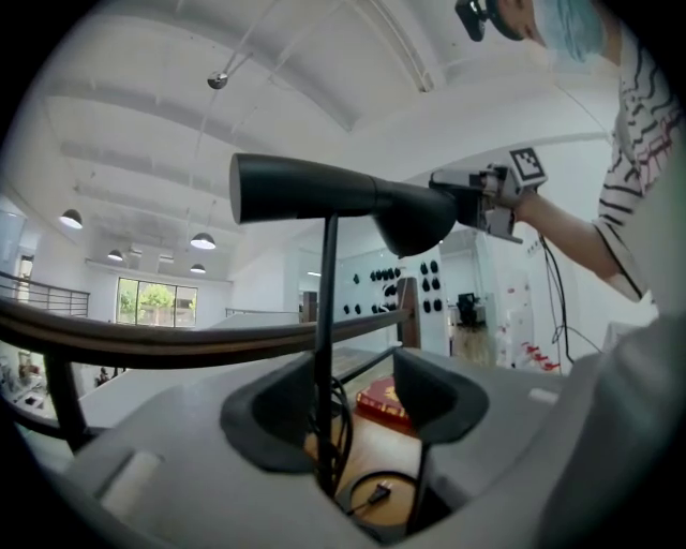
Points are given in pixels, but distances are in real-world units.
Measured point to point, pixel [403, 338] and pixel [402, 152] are 1.99 m apart.
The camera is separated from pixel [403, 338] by 1.23 m.
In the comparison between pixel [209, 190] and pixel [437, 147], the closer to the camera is pixel [437, 147].
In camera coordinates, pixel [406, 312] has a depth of 1.23 m.
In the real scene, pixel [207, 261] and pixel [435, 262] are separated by 7.90 m, point to point.
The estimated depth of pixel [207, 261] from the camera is 5.32 m.
